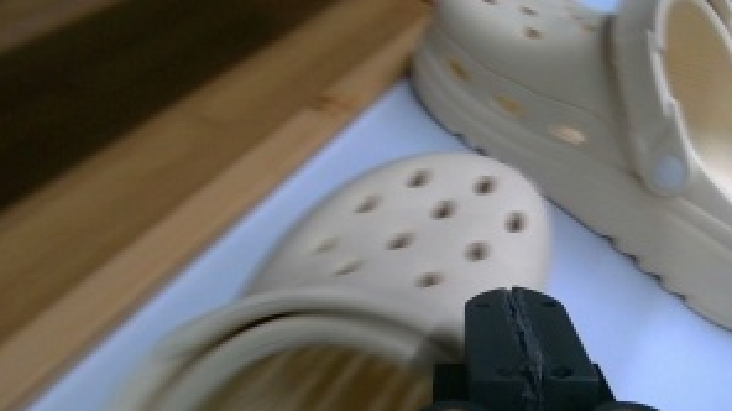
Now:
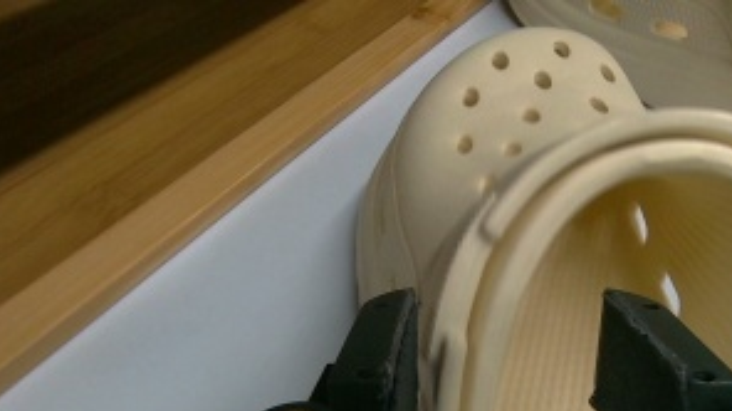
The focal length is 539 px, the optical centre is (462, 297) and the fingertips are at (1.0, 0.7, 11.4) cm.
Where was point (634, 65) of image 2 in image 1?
[534, 162]
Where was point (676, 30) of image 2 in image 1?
[573, 135]
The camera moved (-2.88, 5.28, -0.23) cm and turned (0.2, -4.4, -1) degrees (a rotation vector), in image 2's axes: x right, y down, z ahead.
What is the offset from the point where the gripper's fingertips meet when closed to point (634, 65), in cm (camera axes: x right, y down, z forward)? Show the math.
In image 1: (534, 162)
Lens distortion: small
Without the rotation = (534, 162) rotated by (-0.2, 4.4, 1) degrees = (579, 164)
Disparity in y = 164 - 65 = 99 px
Pixels from centre = 164 - 297 = -133 px
Depth = (focal length × move down - pixels from centre × move ahead) / disparity = (539 × 5.28 - (-133) × (-0.23)) / 99 = (2845.92 - 30.59) / 99 = 2815.33 / 99 = 28.4 cm
Right of the camera = (x - centre x) × depth / focal length = (634 - 462) × 28.4 / 539 = 9.1 cm
Down from the camera = (y - centre y) × depth / focal length = (65 - 297) × 28.4 / 539 = -12.2 cm
Offset = (right, down, depth) - fingertips = (9.1, -12.2, 28.4) - (1.0, 0.7, 11.4) = (8.1, -12.9, 17.0) cm
Between the fingers? no
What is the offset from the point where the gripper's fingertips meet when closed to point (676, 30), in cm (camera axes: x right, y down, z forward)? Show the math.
In image 1: (573, 135)
Lens distortion: small
Without the rotation = (573, 135) rotated by (-0.2, 4.4, 1) degrees = (620, 136)
Disparity in y = 136 - 30 = 106 px
Pixels from centre = 136 - 297 = -161 px
Depth = (focal length × move down - pixels from centre × move ahead) / disparity = (539 × 5.28 - (-161) × (-0.23)) / 106 = (2845.92 - 37.03) / 106 = 2808.89 / 106 = 26.5 cm
Right of the camera = (x - centre x) × depth / focal length = (676 - 462) × 26.5 / 539 = 10.5 cm
Down from the camera = (y - centre y) × depth / focal length = (30 - 297) × 26.5 / 539 = -13.1 cm
Offset = (right, down, depth) - fingertips = (10.5, -13.1, 26.5) - (1.0, 0.7, 11.4) = (9.5, -13.8, 15.1) cm
Between the fingers? no
